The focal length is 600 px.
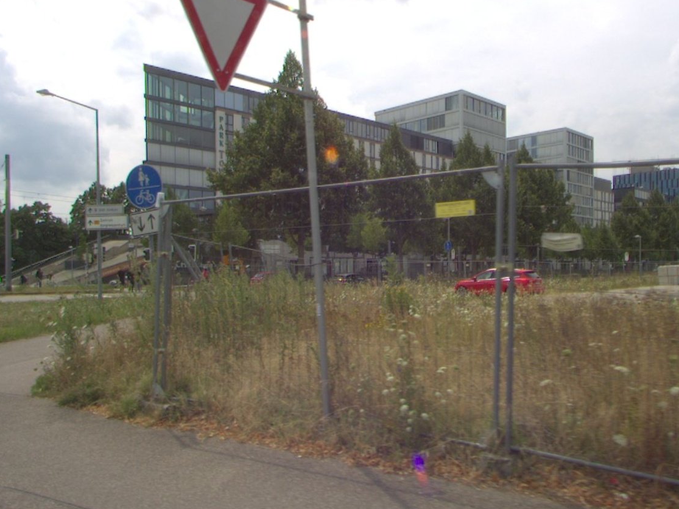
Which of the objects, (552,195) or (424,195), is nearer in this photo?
(424,195)

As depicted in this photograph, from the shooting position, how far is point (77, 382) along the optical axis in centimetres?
667

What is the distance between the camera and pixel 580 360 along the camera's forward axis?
3772mm

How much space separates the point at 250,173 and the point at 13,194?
17.1 metres

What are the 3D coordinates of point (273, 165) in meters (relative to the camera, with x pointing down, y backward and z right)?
(-5.26, -37.20, -4.05)

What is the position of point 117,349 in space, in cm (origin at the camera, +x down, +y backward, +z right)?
(105, -696, -254)

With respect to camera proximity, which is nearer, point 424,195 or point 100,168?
point 100,168

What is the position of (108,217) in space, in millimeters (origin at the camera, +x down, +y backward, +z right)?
(-1842, -31366, -11802)

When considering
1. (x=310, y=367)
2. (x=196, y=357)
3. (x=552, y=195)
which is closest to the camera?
(x=310, y=367)

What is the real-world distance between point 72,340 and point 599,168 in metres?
5.56

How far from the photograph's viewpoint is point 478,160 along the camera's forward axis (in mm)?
52067

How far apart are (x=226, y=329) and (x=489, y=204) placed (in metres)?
45.4

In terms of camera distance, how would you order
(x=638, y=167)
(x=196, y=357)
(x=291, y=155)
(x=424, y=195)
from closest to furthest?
(x=638, y=167) → (x=196, y=357) → (x=291, y=155) → (x=424, y=195)

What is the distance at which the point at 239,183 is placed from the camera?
3512cm

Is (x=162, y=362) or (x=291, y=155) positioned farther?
(x=291, y=155)

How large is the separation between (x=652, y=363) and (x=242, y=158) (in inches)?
1351

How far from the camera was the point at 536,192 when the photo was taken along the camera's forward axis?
5658cm

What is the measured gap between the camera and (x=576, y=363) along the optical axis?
3748 millimetres

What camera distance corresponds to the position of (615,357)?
3775 millimetres

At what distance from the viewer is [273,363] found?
20.8ft

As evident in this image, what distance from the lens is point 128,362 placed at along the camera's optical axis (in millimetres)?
6267

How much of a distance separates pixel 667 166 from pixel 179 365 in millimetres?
4661

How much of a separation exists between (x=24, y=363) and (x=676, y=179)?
31.5 feet
